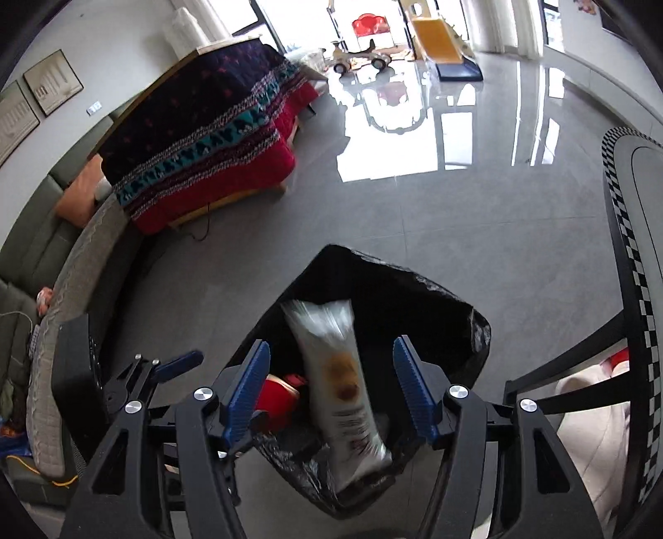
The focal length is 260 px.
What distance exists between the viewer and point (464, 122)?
34.98 inches

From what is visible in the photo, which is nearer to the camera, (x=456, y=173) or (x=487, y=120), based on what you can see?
(x=456, y=173)

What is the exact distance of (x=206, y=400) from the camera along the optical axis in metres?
0.07

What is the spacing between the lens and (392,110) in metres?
1.11

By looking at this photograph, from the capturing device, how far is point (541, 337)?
40.7 centimetres

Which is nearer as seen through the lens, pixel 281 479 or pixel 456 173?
pixel 281 479

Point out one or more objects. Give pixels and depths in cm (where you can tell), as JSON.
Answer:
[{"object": "patterned blanket", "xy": [199, 137], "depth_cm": 66.3}, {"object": "grey sofa", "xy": [62, 290]}, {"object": "biscuit packet", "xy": [340, 382]}, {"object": "paddle", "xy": [278, 394], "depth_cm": 21.1}, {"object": "bin", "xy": [398, 278], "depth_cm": 36.2}]

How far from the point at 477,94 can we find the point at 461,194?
3.337ft

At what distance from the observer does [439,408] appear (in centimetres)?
6.8

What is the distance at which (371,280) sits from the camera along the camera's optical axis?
403mm

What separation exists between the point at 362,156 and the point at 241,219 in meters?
0.54

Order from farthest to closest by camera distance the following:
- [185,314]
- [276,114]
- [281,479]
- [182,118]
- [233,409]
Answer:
1. [276,114]
2. [185,314]
3. [182,118]
4. [281,479]
5. [233,409]

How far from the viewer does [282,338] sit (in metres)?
0.43

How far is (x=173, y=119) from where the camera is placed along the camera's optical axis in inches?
23.36

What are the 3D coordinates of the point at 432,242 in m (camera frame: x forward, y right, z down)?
(0.621, 0.259, -0.095)

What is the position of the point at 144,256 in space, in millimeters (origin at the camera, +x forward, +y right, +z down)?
(1151, -1071, -127)

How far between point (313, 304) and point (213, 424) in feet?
1.26

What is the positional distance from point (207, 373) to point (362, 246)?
1.863 ft
